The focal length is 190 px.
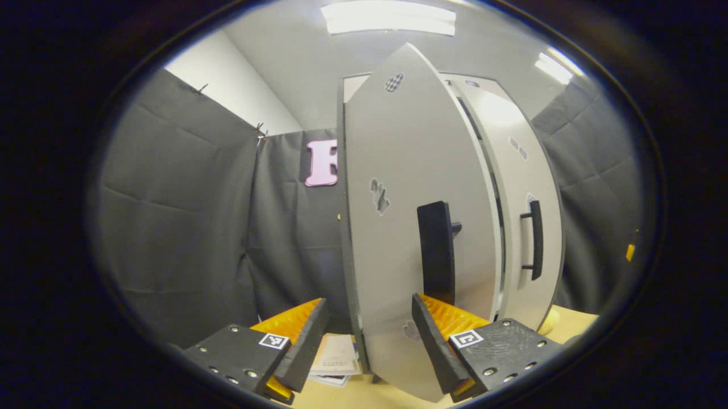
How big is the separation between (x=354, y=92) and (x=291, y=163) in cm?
68.5

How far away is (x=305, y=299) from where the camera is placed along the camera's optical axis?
73.3 centimetres

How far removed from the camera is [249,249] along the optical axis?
0.781m

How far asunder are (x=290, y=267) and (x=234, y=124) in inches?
39.44

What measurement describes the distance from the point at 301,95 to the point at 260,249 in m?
2.005

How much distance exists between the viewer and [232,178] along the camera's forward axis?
2.534 ft

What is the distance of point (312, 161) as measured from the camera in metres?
0.950

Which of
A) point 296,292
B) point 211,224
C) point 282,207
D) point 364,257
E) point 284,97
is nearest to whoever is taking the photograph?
point 364,257

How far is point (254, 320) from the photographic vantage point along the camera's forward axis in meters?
0.624

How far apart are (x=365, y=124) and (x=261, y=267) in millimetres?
858

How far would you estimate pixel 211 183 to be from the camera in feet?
2.071

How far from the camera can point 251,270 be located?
756 mm

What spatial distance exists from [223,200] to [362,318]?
0.845m

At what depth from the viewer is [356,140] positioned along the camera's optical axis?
0.341 m

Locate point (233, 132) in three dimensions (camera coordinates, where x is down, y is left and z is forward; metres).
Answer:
(-0.508, 0.779, 0.785)

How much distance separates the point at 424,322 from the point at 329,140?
1.070 meters

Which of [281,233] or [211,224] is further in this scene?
[281,233]

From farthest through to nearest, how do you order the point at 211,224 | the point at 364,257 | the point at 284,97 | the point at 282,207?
the point at 284,97, the point at 282,207, the point at 211,224, the point at 364,257

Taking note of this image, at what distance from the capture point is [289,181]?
2.997ft

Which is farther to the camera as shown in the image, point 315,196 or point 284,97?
point 284,97

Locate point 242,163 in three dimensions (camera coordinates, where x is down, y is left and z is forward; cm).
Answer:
(-28.9, 70.7, 85.7)

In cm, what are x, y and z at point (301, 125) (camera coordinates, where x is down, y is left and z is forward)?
(-137.1, 93.9, 233.7)

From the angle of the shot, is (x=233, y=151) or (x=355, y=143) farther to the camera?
(x=233, y=151)
